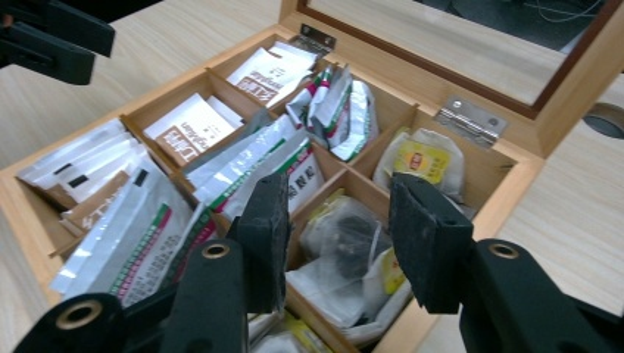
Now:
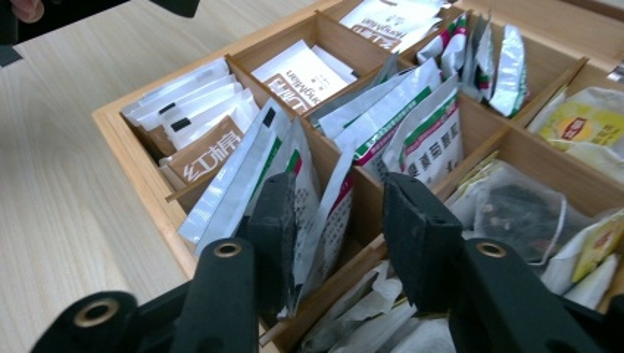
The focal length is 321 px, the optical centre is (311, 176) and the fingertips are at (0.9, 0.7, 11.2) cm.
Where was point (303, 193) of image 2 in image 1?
[174, 239]
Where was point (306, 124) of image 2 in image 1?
[178, 179]
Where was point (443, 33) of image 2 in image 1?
[310, 86]
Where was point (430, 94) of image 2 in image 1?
[281, 146]
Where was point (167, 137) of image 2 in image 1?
[66, 193]
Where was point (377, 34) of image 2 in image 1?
[260, 86]
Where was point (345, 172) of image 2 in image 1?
[194, 223]
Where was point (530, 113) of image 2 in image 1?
[375, 153]
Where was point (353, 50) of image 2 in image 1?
[240, 101]
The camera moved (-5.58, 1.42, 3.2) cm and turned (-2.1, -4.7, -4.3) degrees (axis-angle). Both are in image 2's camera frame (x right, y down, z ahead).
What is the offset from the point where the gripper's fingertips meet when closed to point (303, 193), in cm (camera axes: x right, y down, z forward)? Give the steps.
In image 1: (174, 239)
Lens distortion: small
Corrected for the turn = (174, 239) rotated by (2.1, 4.7, 4.3) degrees = (201, 216)
Parallax in x = 201 - 303 = -102 px
Pixels from centre = 201 - 311 = -110 px
Depth = (focal length * move right - pixels from centre * move ahead) / parallax = (321 * (-5.58) - (-110) * 3.2) / (-102) = (-1791.18 - (-352)) / (-102) = -1439.18 / (-102) = 14.1 cm
Right of the camera = (x - centre x) * depth / focal length = (303 - 311) * 14.1 / 321 = -0.4 cm
Down from the camera = (y - centre y) * depth / focal length = (193 - 176) * 14.1 / 321 = 0.7 cm
Offset = (right, down, depth) - fingertips = (-0.4, 0.7, 14.1) - (0.9, 0.7, 11.2) = (-1.3, 0.0, 2.9) cm
Between the fingers? no
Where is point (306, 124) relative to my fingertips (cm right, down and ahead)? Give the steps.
In image 1: (178, 179)
Lens distortion: small
Corrected for the turn = (178, 179) rotated by (2.1, 4.7, 4.3) degrees = (208, 159)
Parallax in x = 208 - 306 = -98 px
Pixels from centre = 208 - 311 = -103 px
Depth = (focal length * move right - pixels from centre * move ahead) / parallax = (321 * (-5.58) - (-103) * 3.2) / (-98) = (-1791.18 - (-329.6)) / (-98) = -1461.58 / (-98) = 14.9 cm
Right of the camera = (x - centre x) * depth / focal length = (306 - 311) * 14.9 / 321 = -0.2 cm
Down from the camera = (y - centre y) * depth / focal length = (124 - 176) * 14.9 / 321 = -2.4 cm
Offset = (right, down, depth) - fingertips = (-0.2, -2.4, 14.9) - (0.9, 0.7, 11.2) = (-1.1, -3.1, 3.7) cm
Between the fingers? no
